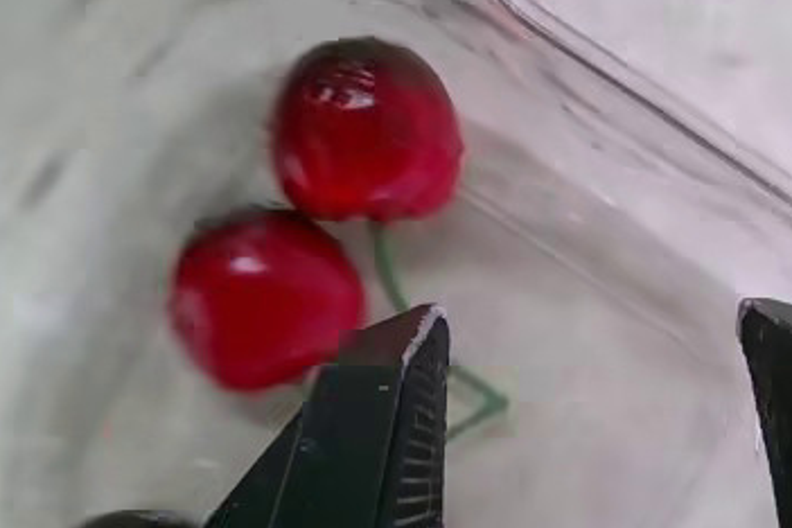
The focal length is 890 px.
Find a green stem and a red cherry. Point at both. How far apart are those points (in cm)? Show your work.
Green stem: at (490, 402), depth: about 16.7 cm
Red cherry: at (366, 143), depth: about 13.9 cm
Offset across the image: about 4.9 cm
Depth offset = 16.7 - 13.9 = 2.8 cm
Straight-line distance = sqrt(offset across the image^2 + depth offset^2) = sqrt(4.9^2 + 2.8^2) = 5.6 cm
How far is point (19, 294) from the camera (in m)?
0.159
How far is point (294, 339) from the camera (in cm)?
14.8
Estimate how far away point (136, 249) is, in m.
0.160
